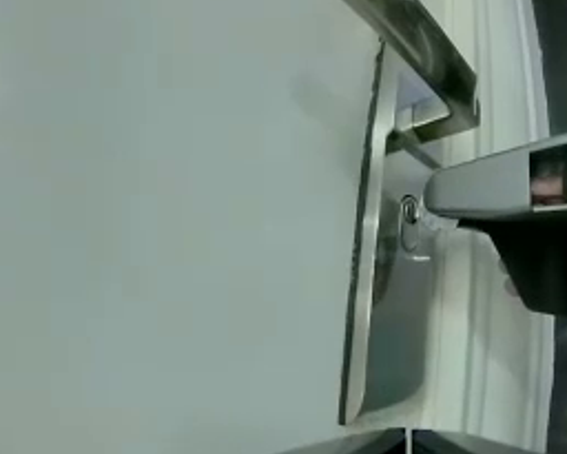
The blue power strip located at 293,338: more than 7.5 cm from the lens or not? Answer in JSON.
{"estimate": null}
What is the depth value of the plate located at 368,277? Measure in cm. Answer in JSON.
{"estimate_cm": 18.2}
